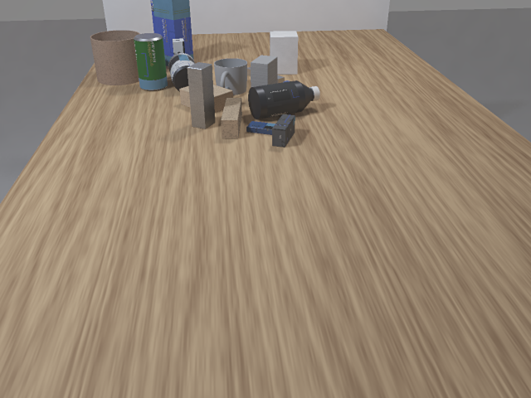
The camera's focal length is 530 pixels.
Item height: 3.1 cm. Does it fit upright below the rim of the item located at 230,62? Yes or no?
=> Yes.
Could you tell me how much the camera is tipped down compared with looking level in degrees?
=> ~30°.
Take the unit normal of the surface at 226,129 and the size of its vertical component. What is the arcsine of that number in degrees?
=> ~0°.
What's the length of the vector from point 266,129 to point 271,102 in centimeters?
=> ~7.4 cm.
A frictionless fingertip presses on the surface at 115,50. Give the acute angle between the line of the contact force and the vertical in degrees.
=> ~90°.
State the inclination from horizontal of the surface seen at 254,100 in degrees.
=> ~90°.
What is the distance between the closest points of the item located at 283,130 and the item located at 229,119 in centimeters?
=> ~7.1 cm.
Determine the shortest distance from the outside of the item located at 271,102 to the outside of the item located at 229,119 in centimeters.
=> ~1.6 cm.
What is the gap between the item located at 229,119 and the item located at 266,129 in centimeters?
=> ~1.4 cm.
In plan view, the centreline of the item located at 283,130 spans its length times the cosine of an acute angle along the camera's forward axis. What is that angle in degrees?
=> ~17°.
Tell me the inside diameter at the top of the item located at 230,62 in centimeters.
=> ~7.5 cm.
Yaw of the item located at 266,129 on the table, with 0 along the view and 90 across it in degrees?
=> ~71°.
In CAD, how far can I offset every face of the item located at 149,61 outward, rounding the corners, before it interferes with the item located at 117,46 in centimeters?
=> ~3.0 cm.
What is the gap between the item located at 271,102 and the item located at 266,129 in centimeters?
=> ~2.1 cm.
